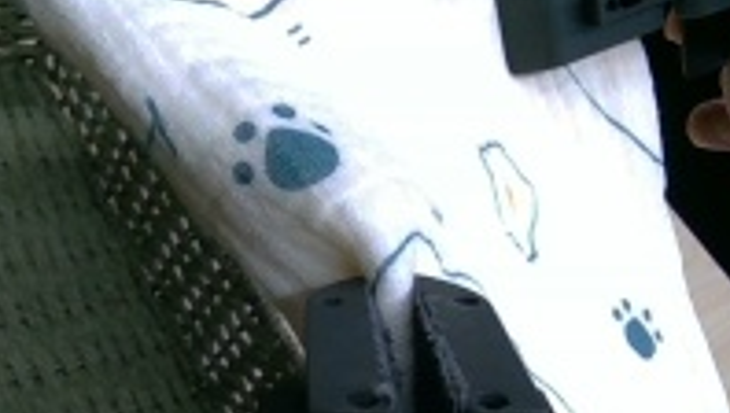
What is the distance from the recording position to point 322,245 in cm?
11.0

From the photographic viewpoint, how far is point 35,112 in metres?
0.378

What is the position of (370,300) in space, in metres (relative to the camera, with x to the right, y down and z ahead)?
(0.001, 0.012, 0.102)

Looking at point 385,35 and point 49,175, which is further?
point 49,175

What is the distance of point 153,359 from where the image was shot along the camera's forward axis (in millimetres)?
325

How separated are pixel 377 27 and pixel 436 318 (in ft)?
0.314

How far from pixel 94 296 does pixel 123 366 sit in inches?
1.35

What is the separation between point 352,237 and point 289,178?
0.012 m

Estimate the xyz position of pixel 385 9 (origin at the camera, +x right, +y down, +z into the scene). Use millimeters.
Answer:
(4, -42, 180)

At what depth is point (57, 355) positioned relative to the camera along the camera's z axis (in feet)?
0.996

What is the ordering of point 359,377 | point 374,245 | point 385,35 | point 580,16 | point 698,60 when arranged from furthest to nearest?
1. point 698,60
2. point 580,16
3. point 385,35
4. point 374,245
5. point 359,377

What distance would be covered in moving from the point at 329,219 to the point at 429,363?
2.7 cm

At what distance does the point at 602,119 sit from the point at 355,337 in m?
0.144

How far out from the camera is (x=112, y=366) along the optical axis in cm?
31.3

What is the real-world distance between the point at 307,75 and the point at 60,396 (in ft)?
0.684

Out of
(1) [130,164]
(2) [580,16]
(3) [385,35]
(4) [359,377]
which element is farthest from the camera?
(1) [130,164]

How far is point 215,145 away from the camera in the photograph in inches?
4.33

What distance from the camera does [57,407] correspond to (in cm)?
29.0

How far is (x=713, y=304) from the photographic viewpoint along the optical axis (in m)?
0.631

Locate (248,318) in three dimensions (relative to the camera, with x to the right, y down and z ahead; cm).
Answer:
(-4.4, 4.2, 29.5)

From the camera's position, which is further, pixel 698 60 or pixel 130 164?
pixel 130 164

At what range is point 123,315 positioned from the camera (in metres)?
0.332

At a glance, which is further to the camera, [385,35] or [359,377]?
[385,35]
